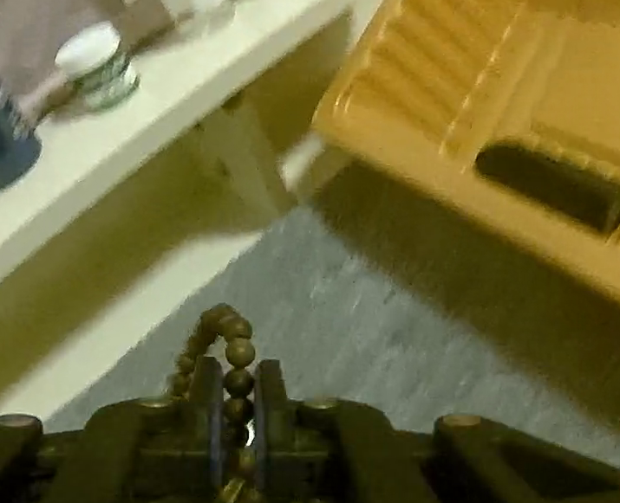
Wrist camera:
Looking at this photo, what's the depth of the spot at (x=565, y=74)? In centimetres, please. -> 30.2 cm
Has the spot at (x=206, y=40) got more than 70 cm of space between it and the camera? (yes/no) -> no
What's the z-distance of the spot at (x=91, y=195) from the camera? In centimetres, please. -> 26.3 cm
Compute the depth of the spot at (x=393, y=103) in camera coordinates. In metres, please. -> 0.321 m
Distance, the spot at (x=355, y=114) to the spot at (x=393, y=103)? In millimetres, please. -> 24 mm
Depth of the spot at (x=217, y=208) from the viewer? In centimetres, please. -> 38.0 cm
